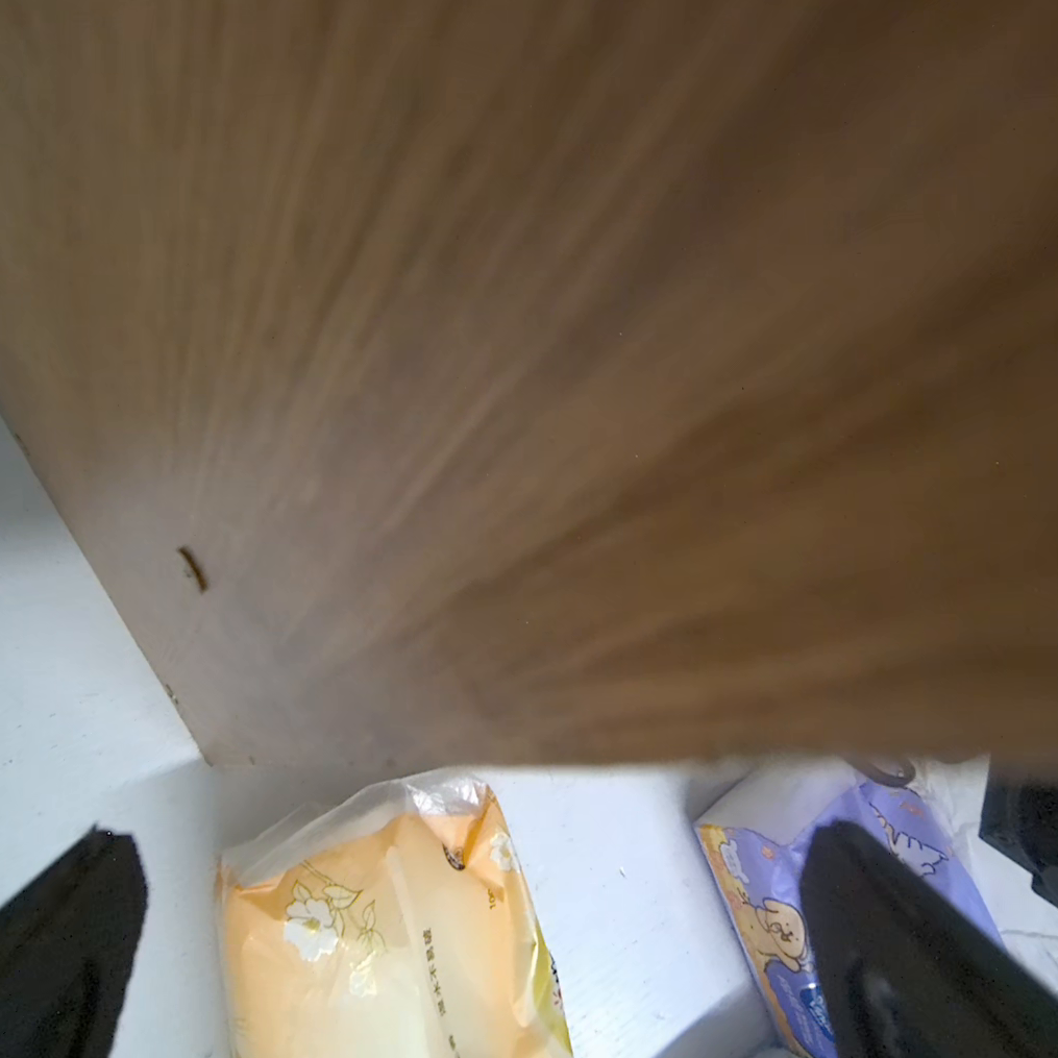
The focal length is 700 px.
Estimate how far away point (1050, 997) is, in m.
0.065
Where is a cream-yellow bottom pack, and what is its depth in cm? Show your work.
Position in the image: (389, 961)
Edges: (224, 966), (539, 930)
Size in pixels = sqrt((539 - 224)^2 + (966 - 930)^2) = 317 px
Real size: about 10.5 cm
Distance = focal length * real size / size in pixels = 700 * 10.5 / 317 = 23.2 cm
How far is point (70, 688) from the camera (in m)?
0.241
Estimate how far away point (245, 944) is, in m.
0.198
